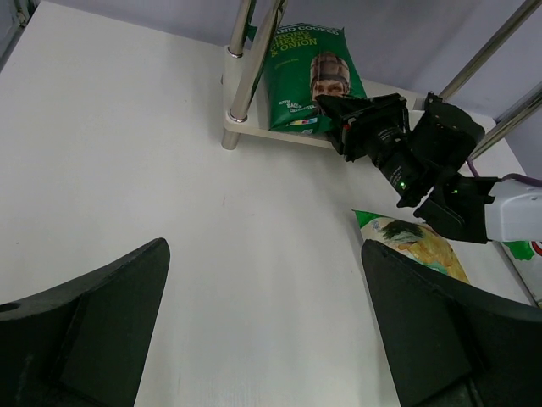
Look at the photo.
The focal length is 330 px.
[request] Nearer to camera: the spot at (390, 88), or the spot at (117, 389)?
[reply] The spot at (117, 389).
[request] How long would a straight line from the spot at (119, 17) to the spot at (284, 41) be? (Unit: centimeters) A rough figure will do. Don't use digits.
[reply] Thirty-five centimetres.
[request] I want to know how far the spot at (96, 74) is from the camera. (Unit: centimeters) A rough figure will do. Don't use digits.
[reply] Fifty-four centimetres.
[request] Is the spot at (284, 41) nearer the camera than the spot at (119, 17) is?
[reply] Yes.
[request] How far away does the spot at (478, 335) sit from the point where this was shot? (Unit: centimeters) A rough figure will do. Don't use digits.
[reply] Seven centimetres.
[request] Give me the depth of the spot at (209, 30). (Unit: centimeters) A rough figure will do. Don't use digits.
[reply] Sixty-seven centimetres.
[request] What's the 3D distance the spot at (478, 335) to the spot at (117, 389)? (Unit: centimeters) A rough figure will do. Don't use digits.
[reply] Ten centimetres.
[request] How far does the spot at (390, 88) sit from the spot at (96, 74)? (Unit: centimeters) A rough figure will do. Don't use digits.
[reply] Fifty-seven centimetres.
